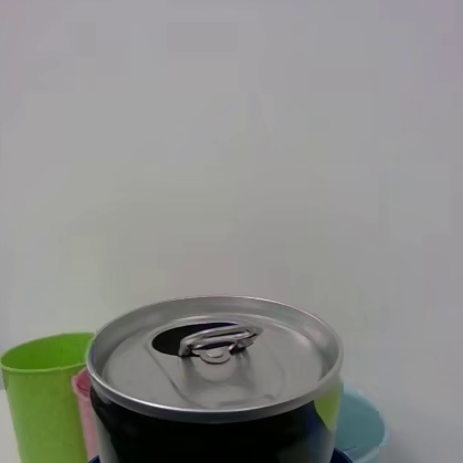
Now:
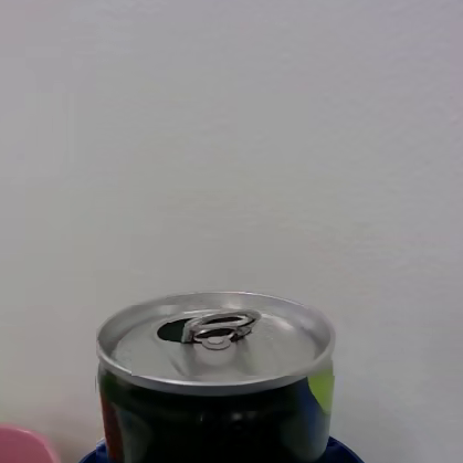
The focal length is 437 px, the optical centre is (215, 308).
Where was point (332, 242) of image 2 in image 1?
[348, 252]
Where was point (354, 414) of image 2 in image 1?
[358, 333]
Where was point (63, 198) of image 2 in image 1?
[228, 232]
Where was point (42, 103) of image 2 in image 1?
[224, 190]
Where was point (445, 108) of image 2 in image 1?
[391, 199]
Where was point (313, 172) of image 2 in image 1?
[340, 223]
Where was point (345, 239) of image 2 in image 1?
[353, 250]
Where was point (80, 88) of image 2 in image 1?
[243, 186]
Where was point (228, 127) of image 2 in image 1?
[307, 204]
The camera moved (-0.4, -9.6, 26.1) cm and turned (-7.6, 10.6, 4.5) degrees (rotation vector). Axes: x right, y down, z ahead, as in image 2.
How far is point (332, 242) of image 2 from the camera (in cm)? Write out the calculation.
Match in image 1: (348, 252)
Lens distortion: small
Corrected for the turn = (348, 252) rotated by (7.6, -10.6, -4.5) degrees = (259, 188)
Shift in x = 259 - 332 = -73 px
Pixels from centre = 259 - 215 = 44 px
Depth = (focal length × move right - pixels from centre × move ahead) / shift = (437 × (-0.4) - 44 × 26.1) / (-73) = (-174.8 - 1148.4) / (-73) = -1323.2 / (-73) = 18.1 cm
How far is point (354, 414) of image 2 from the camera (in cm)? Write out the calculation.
Match in image 1: (358, 333)
Lens distortion: small
Corrected for the turn = (358, 333) rotated by (7.6, -10.6, -4.5) degrees = (272, 267)
Shift in y = 267 - 414 = -147 px
Pixels from centre = 267 - 308 = -41 px
Depth = (focal length × move down - pixels from centre × move ahead) / shift = (437 × (-9.6) - (-41) × 26.1) / (-147) = (-4195.2 - (-1070.1)) / (-147) = -3125.1 / (-147) = 21.3 cm
